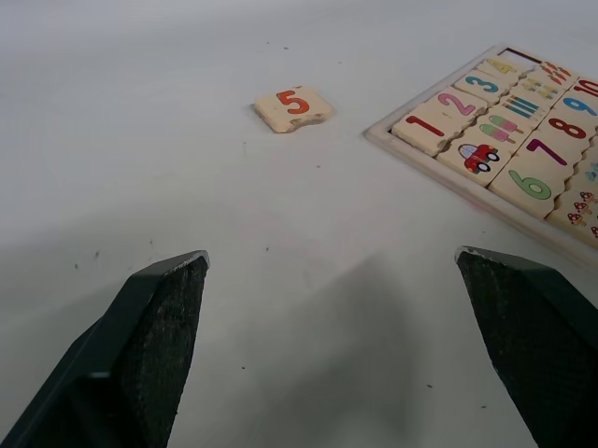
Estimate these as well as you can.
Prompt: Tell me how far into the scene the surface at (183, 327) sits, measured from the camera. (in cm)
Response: Its depth is about 8.3 centimetres.

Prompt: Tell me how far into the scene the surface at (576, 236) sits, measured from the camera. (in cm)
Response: Its depth is about 15.8 centimetres.

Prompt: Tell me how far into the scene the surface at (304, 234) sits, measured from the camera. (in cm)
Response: Its depth is about 14.2 centimetres.

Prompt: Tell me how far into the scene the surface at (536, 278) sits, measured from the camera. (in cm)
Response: Its depth is about 7.3 centimetres.

